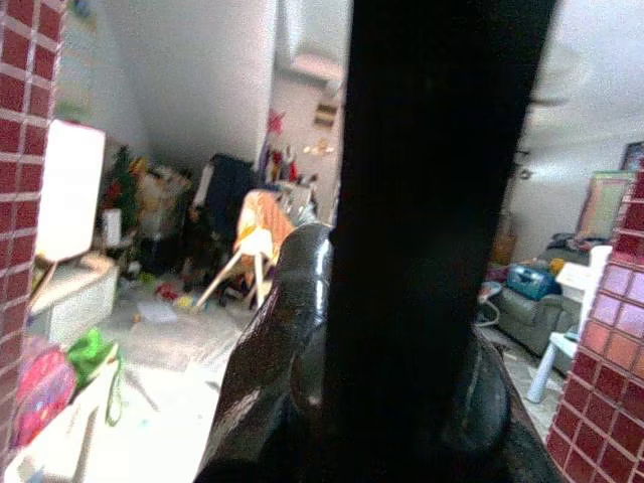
The distance between the camera and the surface at [5, 345] comes out to 60 cm.
The additional distance from the camera to the surface at [608, 404], beyond the surface at [434, 318], is 54 cm.
The 3D distance between the surface at [8, 318] and the surface at [5, 345] comes to 4 cm.
The distance from the surface at [434, 318] to the surface at [608, 404] is 72 cm.
